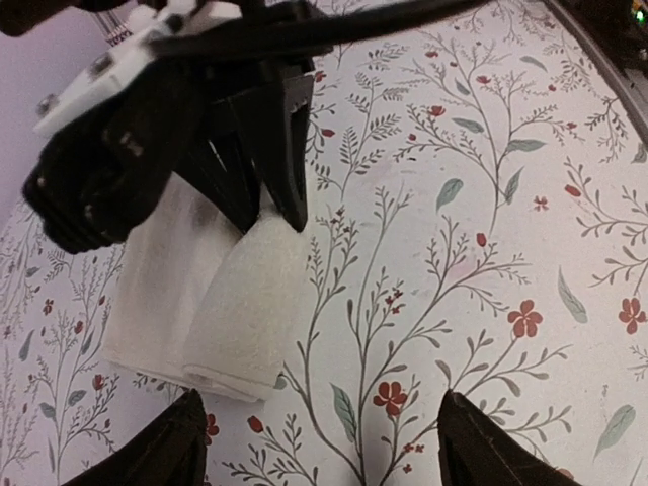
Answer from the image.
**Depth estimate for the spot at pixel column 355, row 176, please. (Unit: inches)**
about 8.4 inches

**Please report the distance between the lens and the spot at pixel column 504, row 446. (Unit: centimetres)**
about 6.0 centimetres

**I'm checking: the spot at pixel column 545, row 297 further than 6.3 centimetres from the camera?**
yes

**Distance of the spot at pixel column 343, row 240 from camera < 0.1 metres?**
no

